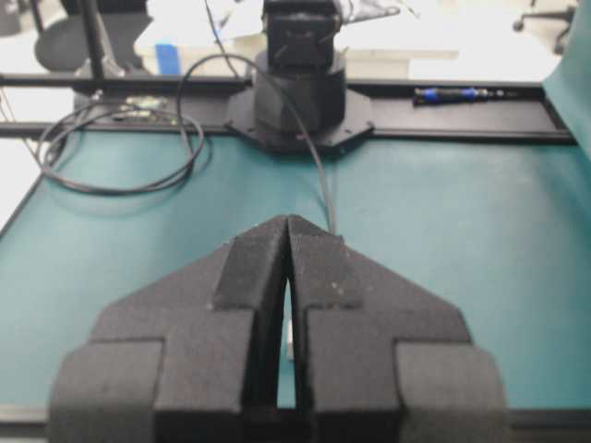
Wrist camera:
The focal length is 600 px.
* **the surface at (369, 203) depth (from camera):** 62.8 centimetres
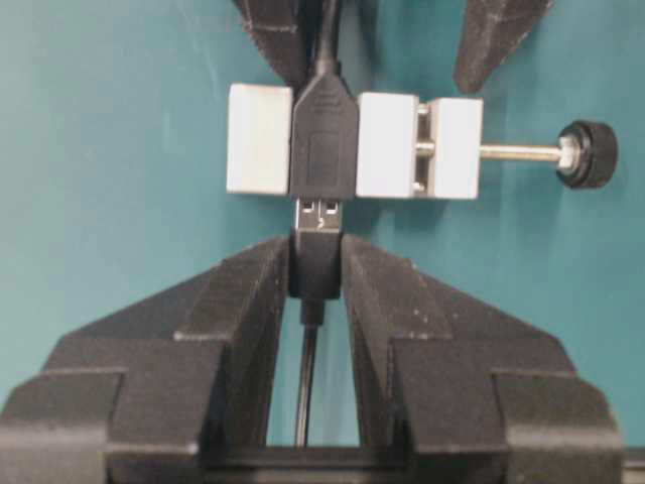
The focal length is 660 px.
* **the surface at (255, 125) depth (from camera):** 15.9 centimetres
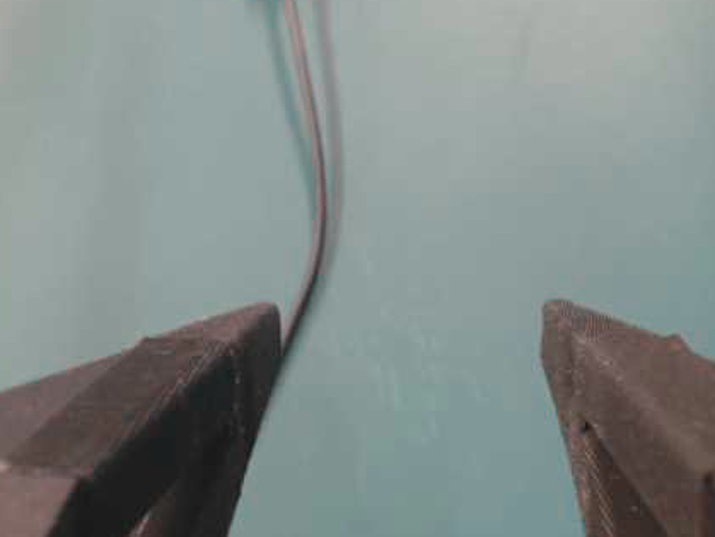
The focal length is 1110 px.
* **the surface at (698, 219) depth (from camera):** 37.6 centimetres
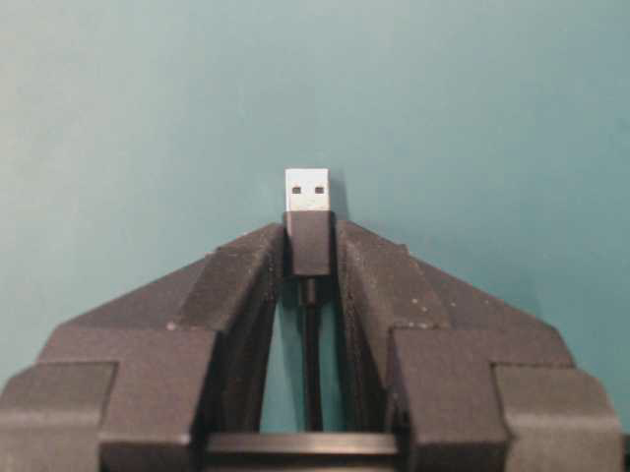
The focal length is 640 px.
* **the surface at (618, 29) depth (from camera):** 15.4 centimetres
